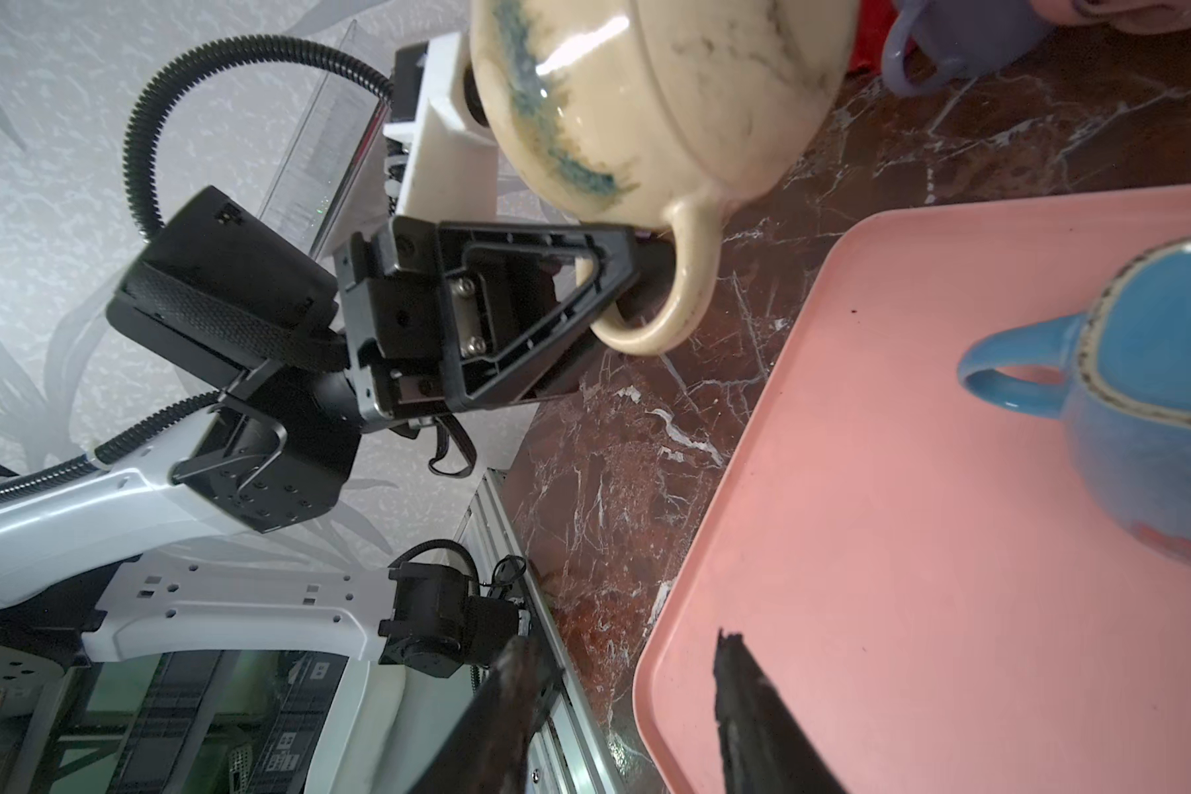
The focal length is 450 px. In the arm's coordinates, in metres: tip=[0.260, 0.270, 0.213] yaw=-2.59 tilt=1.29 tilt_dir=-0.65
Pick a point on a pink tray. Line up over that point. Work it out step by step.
Pink tray: pixel (986, 649)
Spot straight below the gripper: (966, 705)
Gap right in the image ≈ 0.015 m
Gap up in the image ≈ 0.019 m
Image right, in the arm's axes = (cos(yaw), sin(yaw)) = (cos(-2.59), sin(-2.59)) = (-0.852, -0.524)
Image up, in the arm's axes = (-sin(yaw), cos(yaw)) = (0.524, -0.852)
Move = gap right × image right + gap up × image up = 0.015 × (-0.852, -0.524) + 0.019 × (0.524, -0.852) = (-0.003, -0.024) m
Goal = tip + move = (0.260, 0.270) + (-0.003, -0.024) = (0.257, 0.246) m
Distance to move = √((-0.003)² + (-0.024)²) = 0.024 m
Lined up already (within 0.02 m)? 0.024 ≥ 0.02, so no
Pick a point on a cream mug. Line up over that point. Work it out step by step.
Cream mug: pixel (655, 106)
Spot straight below the gripper: (966, 705)
Gap right in the image ≈ 0.053 m (measured parallel to the ground, though from here the point appears left of the landing spot)
Gap up in the image ≈ 0.098 m
Image right, in the arm's axes = (cos(yaw), sin(yaw)) = (cos(-2.59), sin(-2.59)) = (-0.852, -0.524)
Image up, in the arm's axes = (-sin(yaw), cos(yaw)) = (0.524, -0.852)
Move = gap right × image right + gap up × image up = 0.053 × (-0.852, -0.524) + 0.098 × (0.524, -0.852) = (0.006, -0.111) m
Goal = tip + move = (0.260, 0.270) + (0.006, -0.111) = (0.266, 0.159) m
Distance to move = √(0.006² + (-0.111)²) = 0.111 m
Lined up already (within 0.02 m)? 0.111 ≥ 0.02, so no
